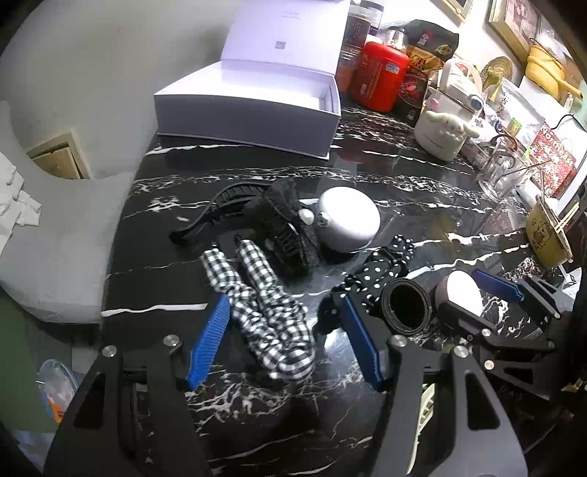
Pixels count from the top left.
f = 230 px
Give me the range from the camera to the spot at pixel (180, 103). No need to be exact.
Somewhere near 207 mm.
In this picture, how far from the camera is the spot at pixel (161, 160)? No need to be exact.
Its depth is about 212 mm.
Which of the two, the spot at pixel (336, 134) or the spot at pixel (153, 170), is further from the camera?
I think the spot at pixel (336, 134).
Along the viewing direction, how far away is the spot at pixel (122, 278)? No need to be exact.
132 mm or so.
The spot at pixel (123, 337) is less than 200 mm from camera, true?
yep
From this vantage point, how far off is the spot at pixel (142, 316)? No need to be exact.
121 mm, roughly.
